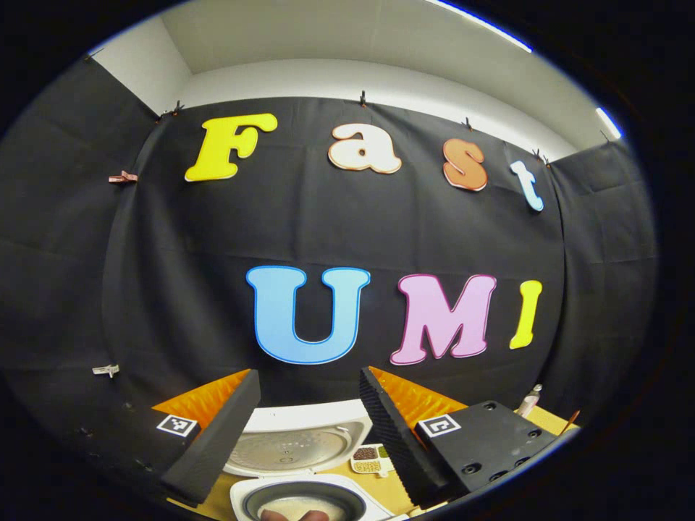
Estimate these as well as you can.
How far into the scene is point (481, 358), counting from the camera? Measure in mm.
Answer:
625
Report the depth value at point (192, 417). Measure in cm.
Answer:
6.1
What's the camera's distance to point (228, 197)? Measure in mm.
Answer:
585
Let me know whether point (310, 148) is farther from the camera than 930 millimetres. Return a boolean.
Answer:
False
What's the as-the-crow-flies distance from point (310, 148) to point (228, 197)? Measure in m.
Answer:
0.310
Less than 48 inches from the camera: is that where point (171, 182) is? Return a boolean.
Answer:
True
